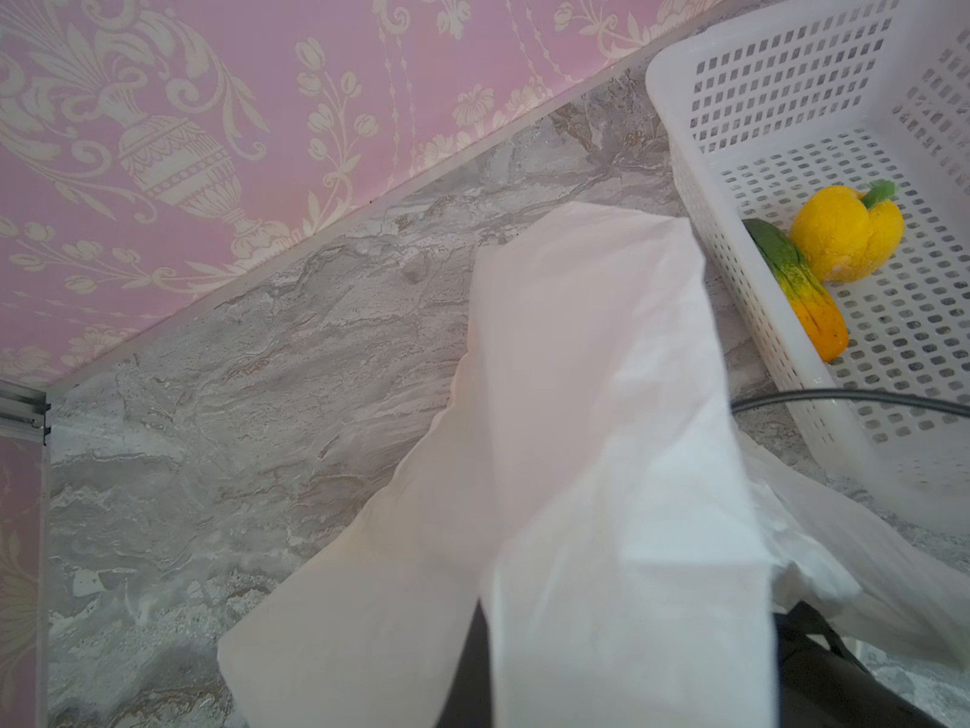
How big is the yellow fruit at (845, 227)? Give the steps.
Actual span ≈ 6.7 cm
Endpoints: (834, 186), (859, 278)
Apparent span = √((859 − 834)² + (278 − 186)²) = 95 px
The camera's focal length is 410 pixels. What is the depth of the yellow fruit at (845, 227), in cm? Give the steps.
Depth = focal length × actual span ÷ apparent span = 410 × 6.7 ÷ 95 = 28.9 cm
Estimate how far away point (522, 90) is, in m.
0.475
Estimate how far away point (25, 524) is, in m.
0.398
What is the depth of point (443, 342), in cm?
38.5
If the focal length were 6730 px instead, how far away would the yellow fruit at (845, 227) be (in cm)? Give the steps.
Depth = focal length × actual span ÷ apparent span = 6730 × 6.7 ÷ 95 = 474.6 cm
